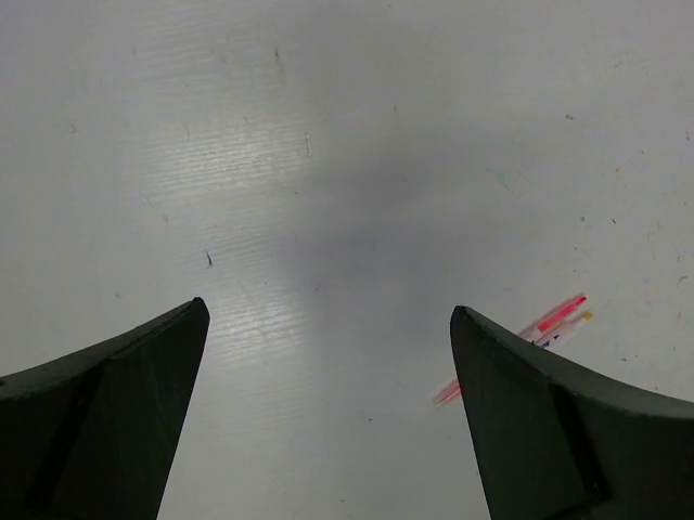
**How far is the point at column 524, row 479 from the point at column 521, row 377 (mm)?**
about 21 mm

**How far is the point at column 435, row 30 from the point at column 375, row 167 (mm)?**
about 99 mm

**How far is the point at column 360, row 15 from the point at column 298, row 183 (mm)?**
about 118 mm

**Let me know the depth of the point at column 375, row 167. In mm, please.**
about 300 mm

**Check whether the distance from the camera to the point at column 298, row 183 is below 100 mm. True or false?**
false

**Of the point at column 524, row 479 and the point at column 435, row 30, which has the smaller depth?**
the point at column 524, row 479

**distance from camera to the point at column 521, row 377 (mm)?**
about 92 mm

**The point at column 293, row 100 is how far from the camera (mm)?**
about 286 mm

